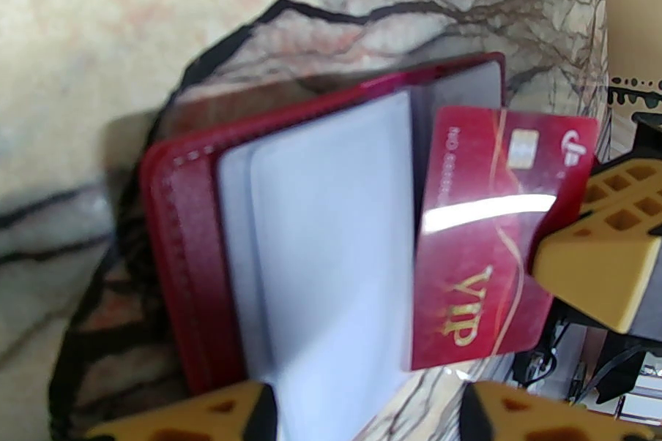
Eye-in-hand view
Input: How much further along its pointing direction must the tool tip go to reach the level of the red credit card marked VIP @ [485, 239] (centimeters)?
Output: 4.9 centimeters.
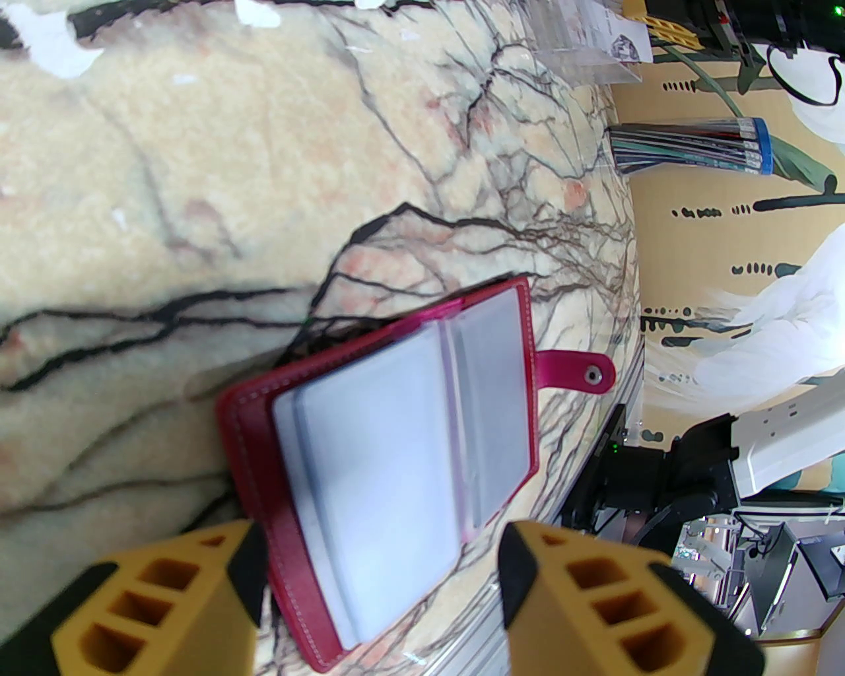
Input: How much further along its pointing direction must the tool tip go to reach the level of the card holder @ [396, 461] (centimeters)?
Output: 3.1 centimeters.
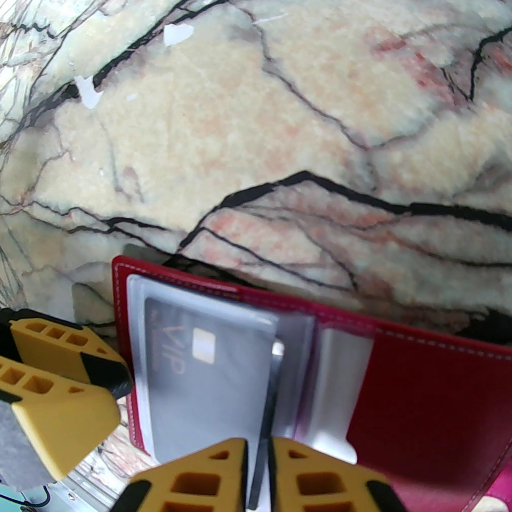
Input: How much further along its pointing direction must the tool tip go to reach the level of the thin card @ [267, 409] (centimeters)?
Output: 0.8 centimeters.
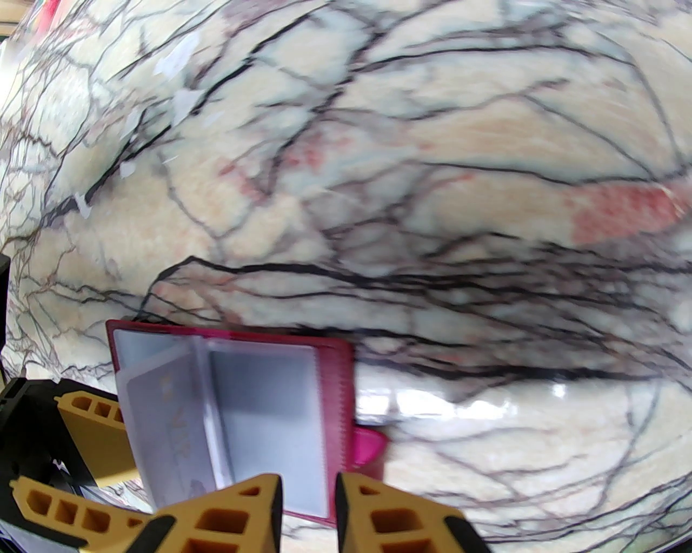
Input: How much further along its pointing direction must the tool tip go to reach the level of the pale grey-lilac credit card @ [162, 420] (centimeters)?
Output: 3.6 centimeters.
